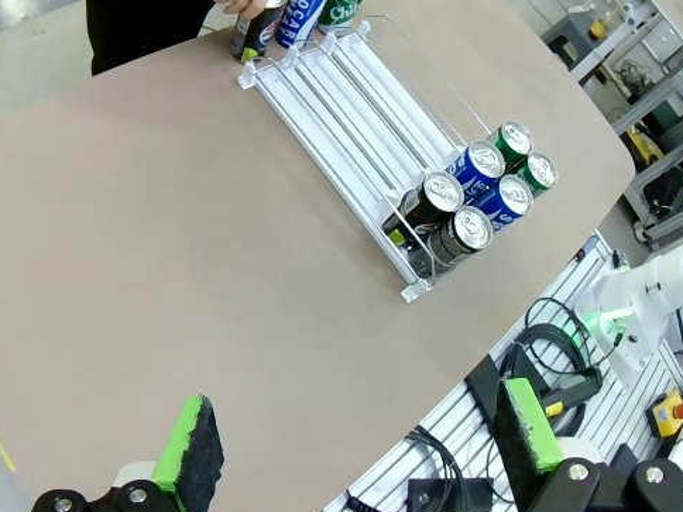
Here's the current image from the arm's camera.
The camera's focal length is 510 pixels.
Compare the depth of the surface at x=659, y=247 and the rack at x=349, y=110. Which is farther?
Options: the surface at x=659, y=247 | the rack at x=349, y=110
the surface at x=659, y=247
What's the distance to the surface at x=637, y=69 from the camera position?
Options: 5726 millimeters | 2884 millimeters | 2046 millimeters | 4063 millimeters
2884 millimeters
From this vantage point, how far off is the surface at x=282, y=363?
Options: 804 millimeters | 561 millimeters | 1153 millimeters
561 millimeters
Give the depth of the surface at x=448, y=48 relative to the camera.
Options: 865 millimeters | 1577 millimeters
865 millimeters
Pick the nearer of the surface at x=281, y=57 and the surface at x=377, y=385.
Options: the surface at x=377, y=385 | the surface at x=281, y=57
the surface at x=377, y=385
what depth is the surface at x=370, y=302 at
Options: 1344 millimeters | 628 millimeters
628 millimeters
I need the actual distance from the surface at x=448, y=48 to the surface at x=370, y=302, not the on-screen one.
Options: 519 millimeters | 1100 millimeters
519 millimeters
